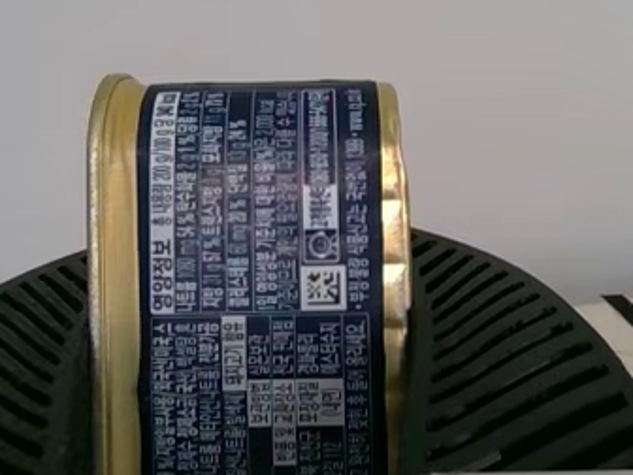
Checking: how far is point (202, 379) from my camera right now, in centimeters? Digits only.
10.1
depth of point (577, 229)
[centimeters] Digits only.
69.5
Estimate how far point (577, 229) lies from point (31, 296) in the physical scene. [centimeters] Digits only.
65.5
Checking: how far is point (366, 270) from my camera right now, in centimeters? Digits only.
10.2
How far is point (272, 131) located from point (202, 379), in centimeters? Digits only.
3.6
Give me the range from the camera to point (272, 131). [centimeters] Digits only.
10.3
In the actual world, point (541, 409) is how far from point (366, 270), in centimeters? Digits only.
2.9
